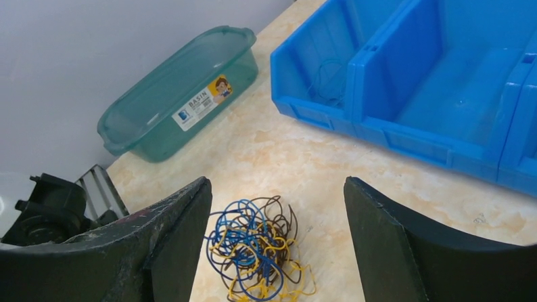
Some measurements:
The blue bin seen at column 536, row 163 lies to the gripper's right.
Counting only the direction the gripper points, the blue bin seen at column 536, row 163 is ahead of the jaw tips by 2.1 inches.
